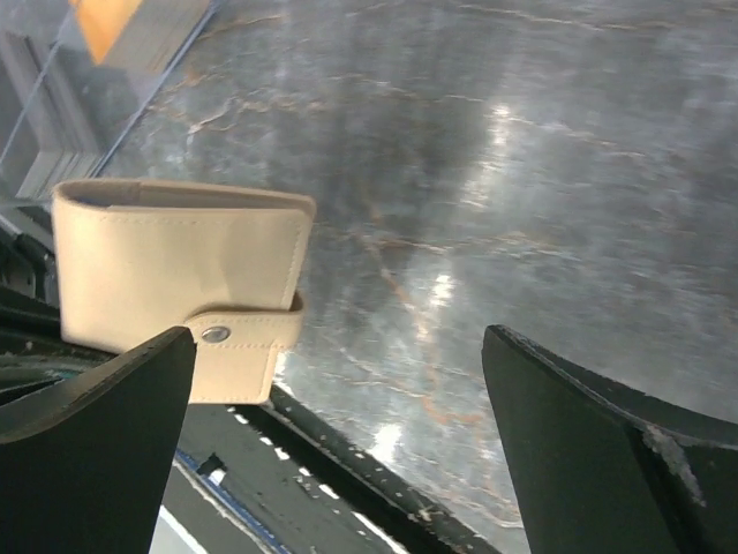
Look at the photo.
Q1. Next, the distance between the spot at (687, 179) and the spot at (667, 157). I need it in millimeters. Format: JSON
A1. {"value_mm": 9}

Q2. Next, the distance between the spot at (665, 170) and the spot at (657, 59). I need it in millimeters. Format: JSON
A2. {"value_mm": 32}

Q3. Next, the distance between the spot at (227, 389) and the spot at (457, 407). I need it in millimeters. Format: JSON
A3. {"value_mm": 95}

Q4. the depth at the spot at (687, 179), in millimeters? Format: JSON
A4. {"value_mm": 151}

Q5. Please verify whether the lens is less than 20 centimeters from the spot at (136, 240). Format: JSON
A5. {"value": true}

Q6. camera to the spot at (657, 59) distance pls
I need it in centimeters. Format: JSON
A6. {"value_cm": 15.0}

